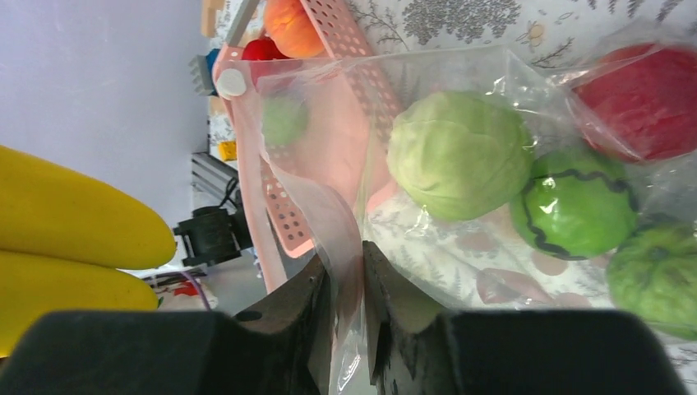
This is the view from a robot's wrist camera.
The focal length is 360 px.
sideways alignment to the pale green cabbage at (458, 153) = Right by 7 centimetres.
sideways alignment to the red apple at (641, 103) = Right by 20 centimetres.
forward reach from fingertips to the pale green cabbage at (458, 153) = 10 centimetres.
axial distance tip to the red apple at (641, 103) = 12 centimetres.
